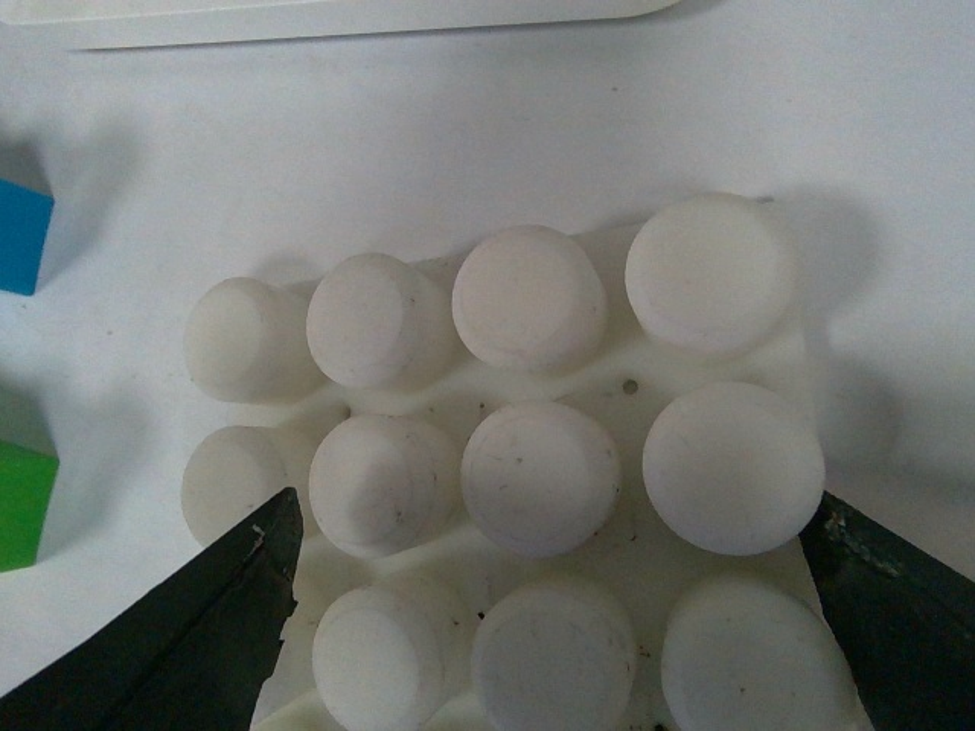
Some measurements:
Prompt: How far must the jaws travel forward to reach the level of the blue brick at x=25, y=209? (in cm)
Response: 10 cm

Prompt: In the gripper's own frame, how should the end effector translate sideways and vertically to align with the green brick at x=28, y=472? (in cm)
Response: Left 14 cm; down 4 cm

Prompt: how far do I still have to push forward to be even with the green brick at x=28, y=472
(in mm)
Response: 55 mm

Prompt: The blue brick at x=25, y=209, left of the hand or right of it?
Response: Left

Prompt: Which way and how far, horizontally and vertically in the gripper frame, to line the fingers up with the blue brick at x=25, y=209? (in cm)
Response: Left 15 cm; up 2 cm

